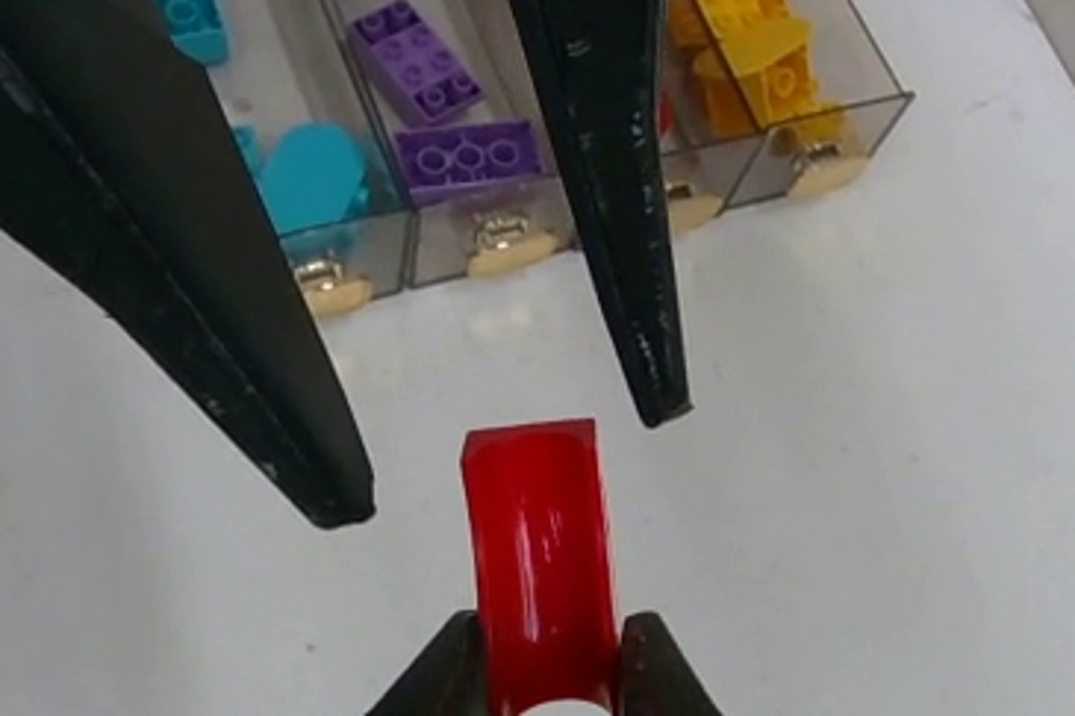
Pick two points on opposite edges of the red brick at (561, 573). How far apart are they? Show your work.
Physical span ≈ 1.7 cm
Edge pixels: (474, 584), (611, 568)
Span in pixels = √((611 − 474)² + (584 − 568)²) = 138 px
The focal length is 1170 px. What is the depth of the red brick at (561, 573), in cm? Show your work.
Depth = focal length × physical span / span in pixels = 1170 × 1.7 / 138 = 14.4 cm
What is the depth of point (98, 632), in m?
0.435
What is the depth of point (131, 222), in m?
0.102
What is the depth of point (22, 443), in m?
0.453
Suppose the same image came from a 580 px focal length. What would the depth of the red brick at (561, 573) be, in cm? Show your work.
Depth = focal length × physical span / span in pixels = 580 × 1.7 / 138 = 7.1 cm
